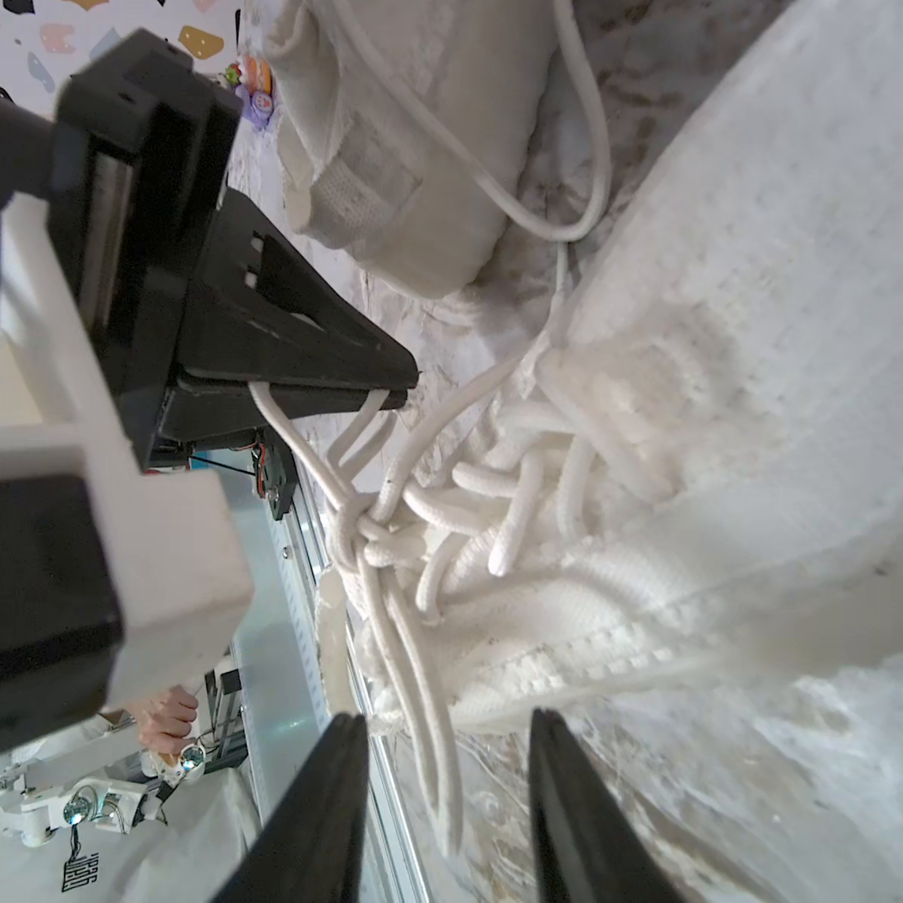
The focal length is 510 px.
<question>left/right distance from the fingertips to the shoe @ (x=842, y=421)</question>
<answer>Maybe 5.5 cm right.</answer>
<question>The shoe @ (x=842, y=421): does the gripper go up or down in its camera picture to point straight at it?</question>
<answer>That's a move up.</answer>
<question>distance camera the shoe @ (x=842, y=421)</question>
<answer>Its depth is about 7.1 cm.</answer>
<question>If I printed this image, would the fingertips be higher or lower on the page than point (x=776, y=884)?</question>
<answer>The fingertips are higher in the image.</answer>
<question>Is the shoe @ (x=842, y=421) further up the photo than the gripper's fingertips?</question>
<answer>Yes.</answer>
